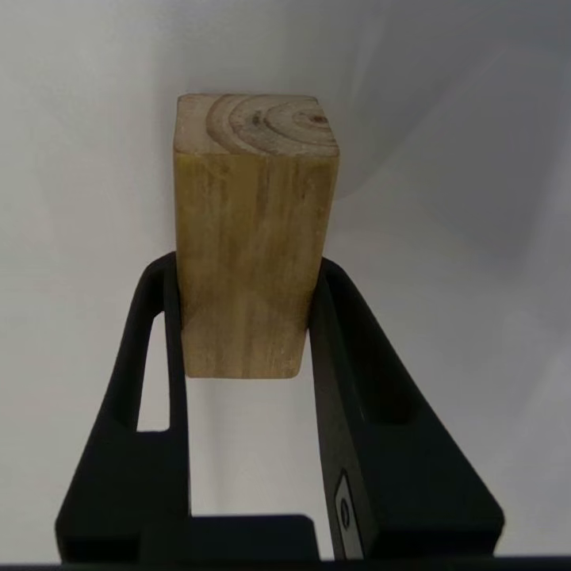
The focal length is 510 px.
the arched building block near (x=254, y=230) width: 2.8 centimetres.
length of the arched building block near (x=254, y=230): 6.3 centimetres.
lens-to-arched building block near (x=254, y=230) distance: 9.5 centimetres.
